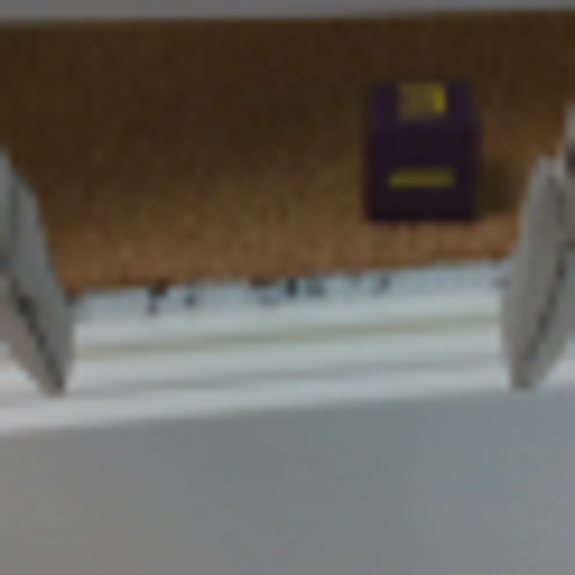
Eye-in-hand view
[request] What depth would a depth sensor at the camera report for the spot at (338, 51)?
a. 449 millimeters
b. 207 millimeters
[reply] a. 449 millimeters
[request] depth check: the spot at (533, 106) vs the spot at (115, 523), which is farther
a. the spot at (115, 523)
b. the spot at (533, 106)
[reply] b. the spot at (533, 106)
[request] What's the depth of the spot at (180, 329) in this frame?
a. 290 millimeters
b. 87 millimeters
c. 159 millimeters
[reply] a. 290 millimeters
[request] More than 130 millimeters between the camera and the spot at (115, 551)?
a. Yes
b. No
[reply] a. Yes
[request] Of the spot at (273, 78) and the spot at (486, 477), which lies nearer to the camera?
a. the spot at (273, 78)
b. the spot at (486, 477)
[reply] b. the spot at (486, 477)
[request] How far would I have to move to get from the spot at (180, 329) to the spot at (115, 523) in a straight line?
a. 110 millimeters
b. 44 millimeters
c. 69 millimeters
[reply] c. 69 millimeters
